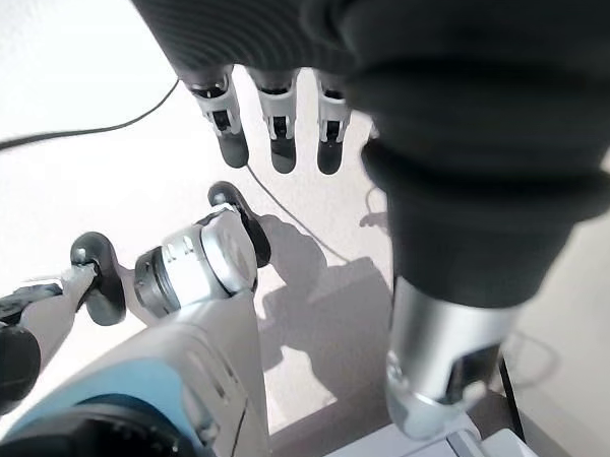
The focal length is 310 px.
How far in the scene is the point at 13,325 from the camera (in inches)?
13.42

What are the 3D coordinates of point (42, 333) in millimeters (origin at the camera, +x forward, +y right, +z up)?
(378, -327, -131)

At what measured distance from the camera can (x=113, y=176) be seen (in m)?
0.62

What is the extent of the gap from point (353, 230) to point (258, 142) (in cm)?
27.6

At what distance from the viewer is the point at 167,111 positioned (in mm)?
619

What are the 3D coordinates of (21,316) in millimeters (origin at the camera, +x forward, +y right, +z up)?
(358, -333, -104)

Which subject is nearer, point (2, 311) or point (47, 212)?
point (2, 311)

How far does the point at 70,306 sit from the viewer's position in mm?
459

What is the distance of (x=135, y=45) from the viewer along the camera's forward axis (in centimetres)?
60.0

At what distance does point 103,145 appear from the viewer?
0.61m

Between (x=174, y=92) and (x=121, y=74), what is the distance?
0.10 meters

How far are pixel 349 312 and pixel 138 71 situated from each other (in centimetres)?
63.9

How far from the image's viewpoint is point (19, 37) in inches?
22.77

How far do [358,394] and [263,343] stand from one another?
25.3 centimetres

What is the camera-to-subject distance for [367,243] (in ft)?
2.29

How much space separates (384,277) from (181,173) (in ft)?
1.59

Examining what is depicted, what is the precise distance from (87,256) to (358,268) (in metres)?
0.53

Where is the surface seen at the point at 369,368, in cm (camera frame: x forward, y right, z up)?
(70.8, 14.9, -32.4)

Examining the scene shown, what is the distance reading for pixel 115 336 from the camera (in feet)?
2.18

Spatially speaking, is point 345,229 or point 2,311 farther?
point 345,229

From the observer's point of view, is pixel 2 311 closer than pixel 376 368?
Yes
